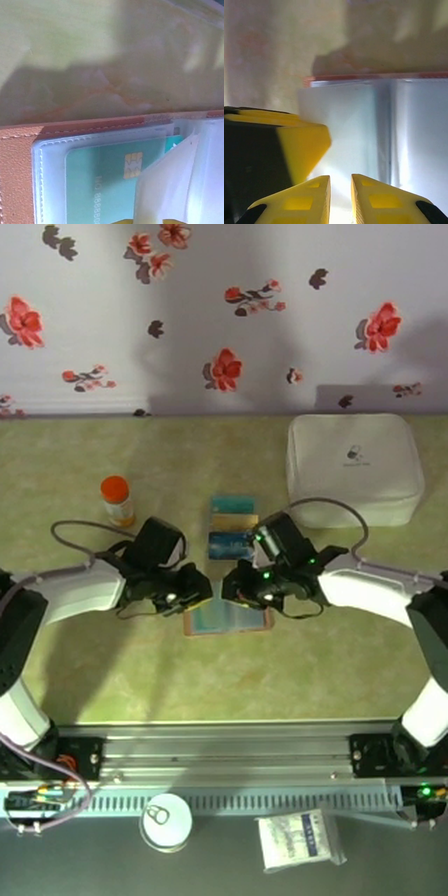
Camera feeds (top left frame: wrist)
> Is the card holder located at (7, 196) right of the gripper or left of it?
My answer: left.
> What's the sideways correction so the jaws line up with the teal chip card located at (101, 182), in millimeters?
18mm to the left.
